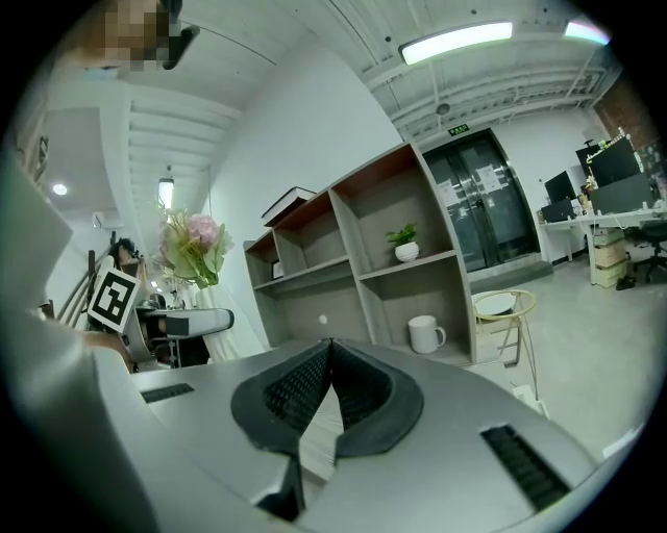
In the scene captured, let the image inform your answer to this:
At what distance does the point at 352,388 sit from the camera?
0.264 feet

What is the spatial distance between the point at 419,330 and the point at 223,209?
70.22 inches

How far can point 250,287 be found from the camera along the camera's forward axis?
112.3cm

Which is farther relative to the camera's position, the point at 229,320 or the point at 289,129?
the point at 289,129

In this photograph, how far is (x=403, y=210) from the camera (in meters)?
0.459

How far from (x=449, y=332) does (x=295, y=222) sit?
2.278 ft

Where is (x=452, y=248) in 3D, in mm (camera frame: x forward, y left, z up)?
(303, -271, 32)

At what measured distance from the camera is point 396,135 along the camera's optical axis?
0.437 meters

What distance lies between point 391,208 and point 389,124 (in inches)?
12.81

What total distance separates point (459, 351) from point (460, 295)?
16.2 cm

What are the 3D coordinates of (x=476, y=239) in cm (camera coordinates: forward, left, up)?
(234.4, -273.9, 42.7)

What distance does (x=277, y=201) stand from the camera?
537 millimetres

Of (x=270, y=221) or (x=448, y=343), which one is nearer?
(x=448, y=343)

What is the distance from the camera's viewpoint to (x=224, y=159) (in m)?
1.320

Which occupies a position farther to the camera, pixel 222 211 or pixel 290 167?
pixel 222 211

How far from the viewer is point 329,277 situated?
0.649 metres

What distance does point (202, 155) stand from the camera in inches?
59.33

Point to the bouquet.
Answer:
[193,248]
